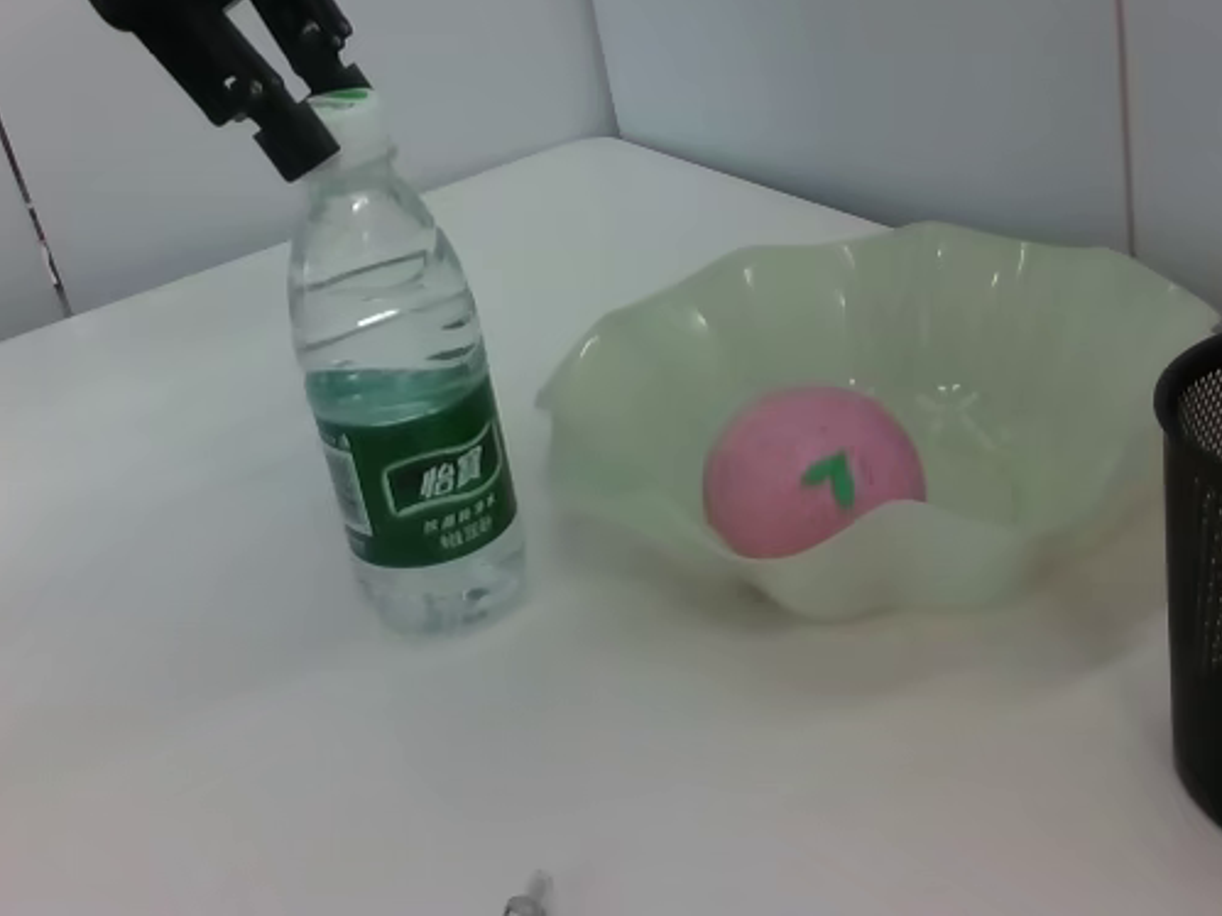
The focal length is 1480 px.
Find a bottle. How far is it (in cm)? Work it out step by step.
Location: (390, 341)
Edges: (327, 95), (460, 628)
Apparent size = sqrt((460 - 327)^2 + (628 - 95)^2) = 549 px
Actual size ≈ 17.6 cm
Distance = focal length * actual size / apparent size = 1480 * 17.6 / 549 = 47.4 cm
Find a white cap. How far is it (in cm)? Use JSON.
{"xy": [351, 113], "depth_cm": 43.3}
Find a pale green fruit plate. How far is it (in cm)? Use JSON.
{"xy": [1015, 353], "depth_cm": 53.9}
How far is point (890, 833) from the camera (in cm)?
37.6
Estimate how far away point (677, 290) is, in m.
0.566
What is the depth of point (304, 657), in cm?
50.3
